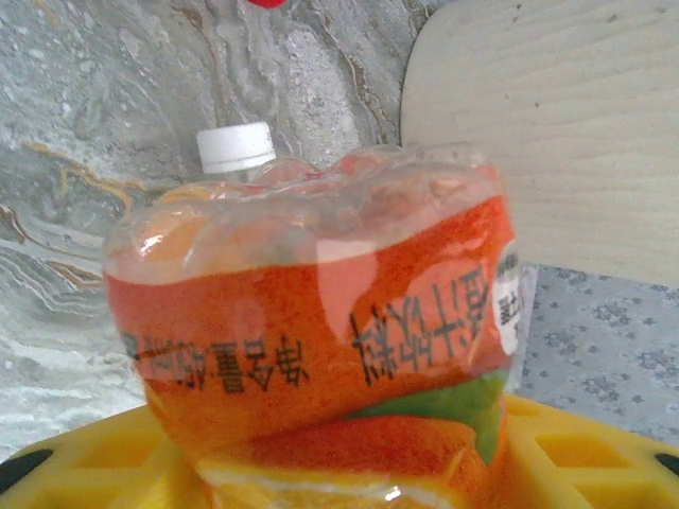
Question: To pick up the white cap near column 234, row 147, how wide is it across in meters?
Answer: Somewhere near 0.016 metres.

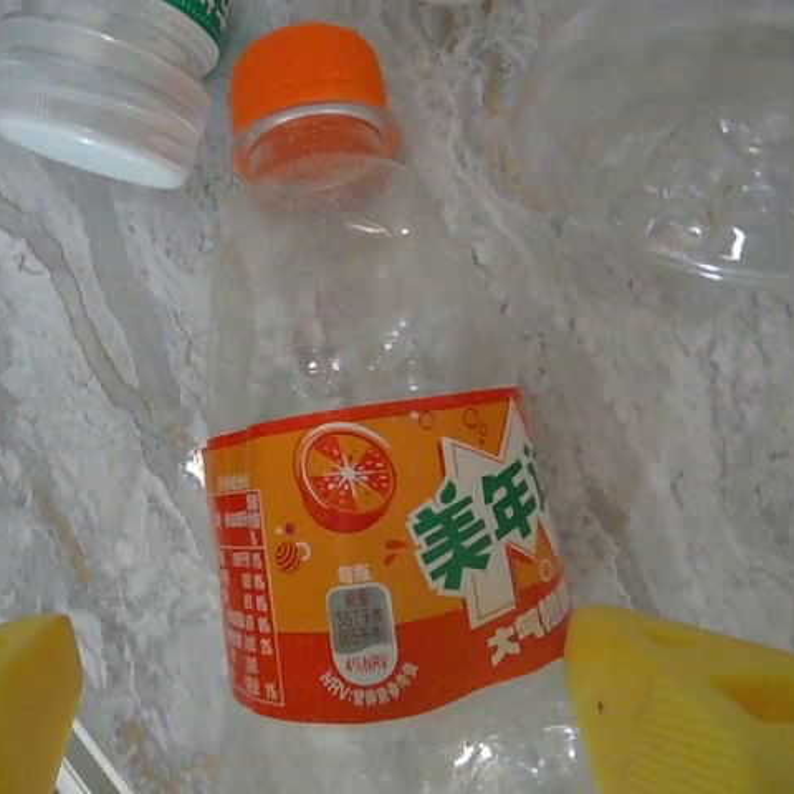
Question: To pick up the orange-label bottle near column 396, row 586, how wide is it across in meters?
Answer: Somewhere near 0.051 metres.

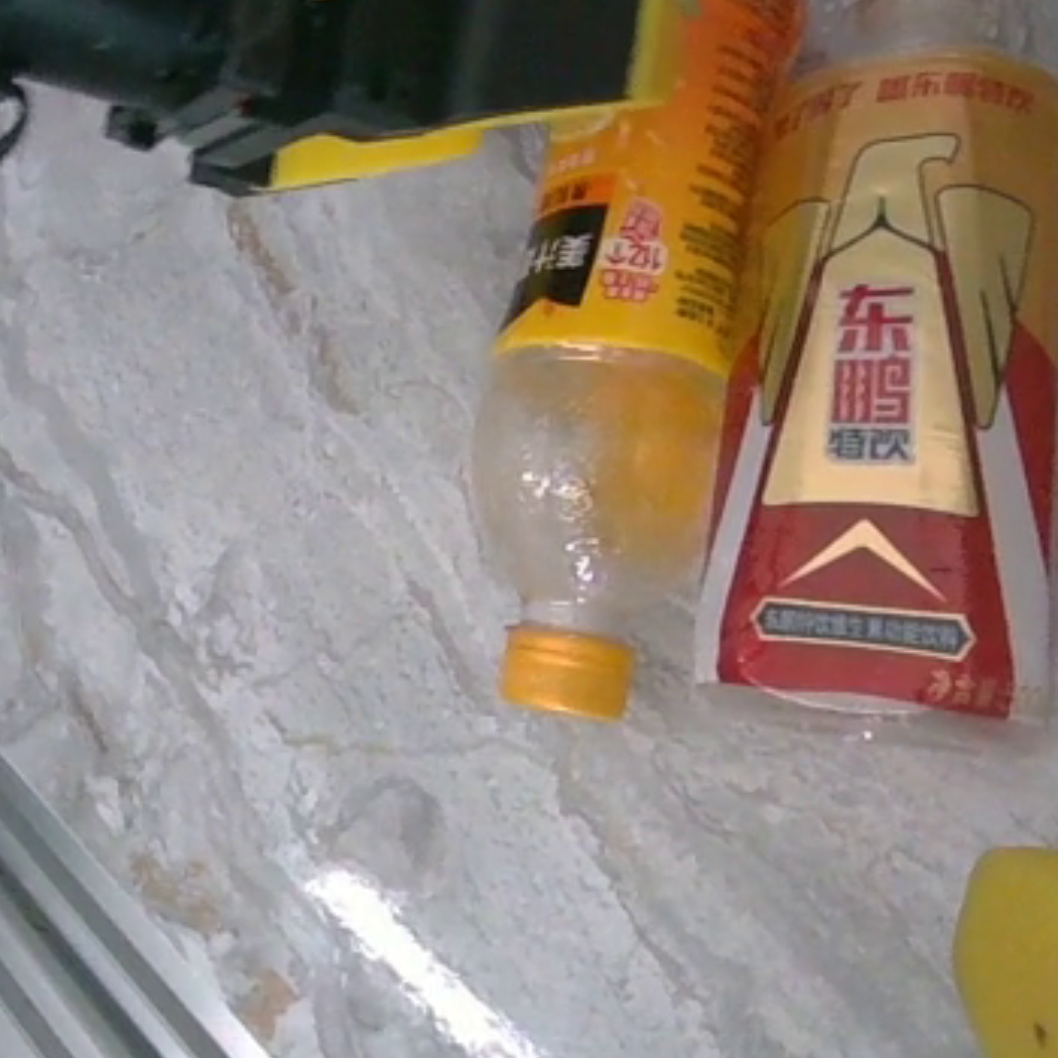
Question: To pick up the orange cap near column 566, row 672, how wide is it across in meters?
Answer: Somewhere near 0.018 metres.

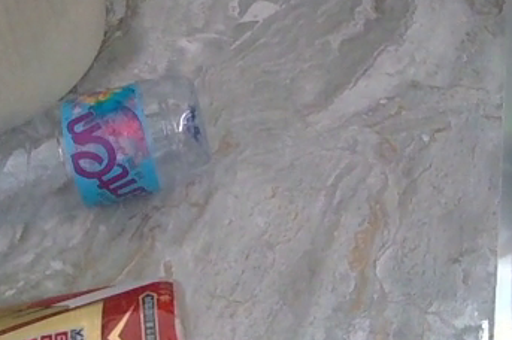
Question: To pick up the blue label near column 106, row 140, how wide is it across in meters?
Answer: Somewhere near 0.048 metres.

